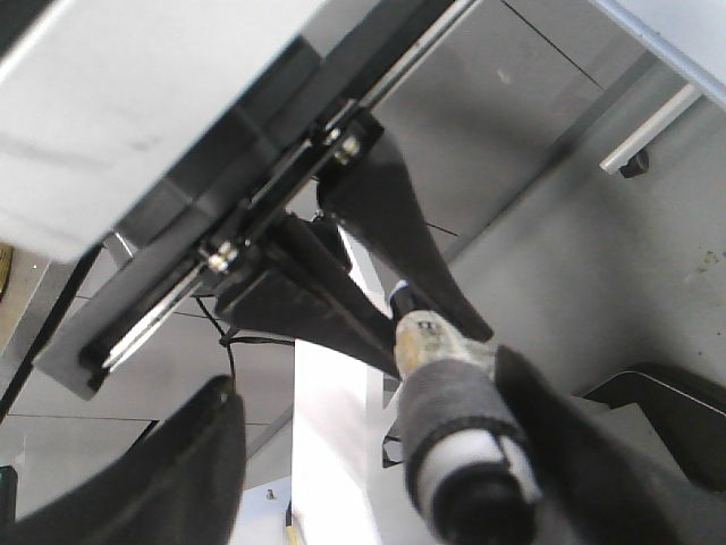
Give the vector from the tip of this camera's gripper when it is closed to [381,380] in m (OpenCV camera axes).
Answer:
(0.017, 0.076, 0.381)

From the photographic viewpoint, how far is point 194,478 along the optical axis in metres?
0.09

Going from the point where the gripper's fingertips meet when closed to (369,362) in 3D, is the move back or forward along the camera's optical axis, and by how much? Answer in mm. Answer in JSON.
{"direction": "forward", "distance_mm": 44}

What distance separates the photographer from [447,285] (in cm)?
15.7

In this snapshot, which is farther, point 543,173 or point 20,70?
point 543,173

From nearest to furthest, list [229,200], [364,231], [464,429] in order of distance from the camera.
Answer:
[464,429], [229,200], [364,231]

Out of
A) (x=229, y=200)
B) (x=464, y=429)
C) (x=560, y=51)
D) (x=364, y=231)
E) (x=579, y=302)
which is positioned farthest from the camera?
(x=579, y=302)

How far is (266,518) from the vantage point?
1.946 feet

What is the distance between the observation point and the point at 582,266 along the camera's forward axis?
3.485ft

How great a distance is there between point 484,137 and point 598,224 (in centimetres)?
28.6

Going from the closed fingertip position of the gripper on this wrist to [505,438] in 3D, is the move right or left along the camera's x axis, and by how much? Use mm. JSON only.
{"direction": "right", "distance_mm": 20}

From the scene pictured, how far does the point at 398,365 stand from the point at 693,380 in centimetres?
92.7

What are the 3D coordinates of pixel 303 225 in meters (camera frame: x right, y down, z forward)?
(-0.015, -0.009, 0.147)

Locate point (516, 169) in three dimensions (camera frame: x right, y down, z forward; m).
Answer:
(0.306, -0.174, 1.090)

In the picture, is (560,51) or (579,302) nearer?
(560,51)

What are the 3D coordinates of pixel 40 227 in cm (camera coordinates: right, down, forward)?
(-3.9, -0.4, 6.9)

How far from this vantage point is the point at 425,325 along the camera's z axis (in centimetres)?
14.4

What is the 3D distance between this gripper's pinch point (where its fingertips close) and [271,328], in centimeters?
4.1

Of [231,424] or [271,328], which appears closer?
[231,424]

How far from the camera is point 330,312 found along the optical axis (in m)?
0.15

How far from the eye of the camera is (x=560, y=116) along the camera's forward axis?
1005mm

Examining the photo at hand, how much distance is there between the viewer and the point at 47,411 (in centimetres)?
111.8

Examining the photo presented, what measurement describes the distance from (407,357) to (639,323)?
0.97m

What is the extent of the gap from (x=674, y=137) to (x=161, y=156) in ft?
3.62

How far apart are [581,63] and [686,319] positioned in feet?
1.48

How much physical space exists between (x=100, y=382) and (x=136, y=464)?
3.37 inches

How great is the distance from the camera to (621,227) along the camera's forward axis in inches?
40.37
